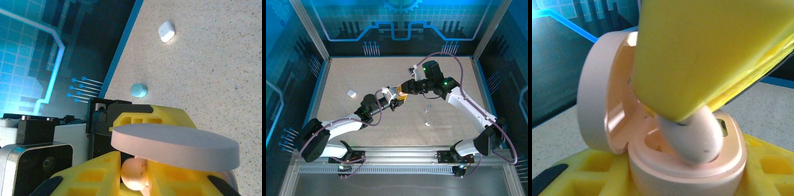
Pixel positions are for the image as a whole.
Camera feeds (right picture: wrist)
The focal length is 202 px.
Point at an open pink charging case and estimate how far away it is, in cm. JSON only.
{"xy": [690, 165], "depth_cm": 5.3}
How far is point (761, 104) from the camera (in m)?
0.53
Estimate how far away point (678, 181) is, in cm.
4.9
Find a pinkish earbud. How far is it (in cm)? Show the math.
Pixel: (693, 136)
Opposite edges: (667, 141), (721, 132)
Span in the image = √((721 − 667)² + (141 − 132)²) = 55 px
True span ≈ 1.4 cm
Distance from the camera = focal length × true span ÷ span in the image = 202 × 1.4 ÷ 55 = 5.1 cm
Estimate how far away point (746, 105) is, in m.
0.52
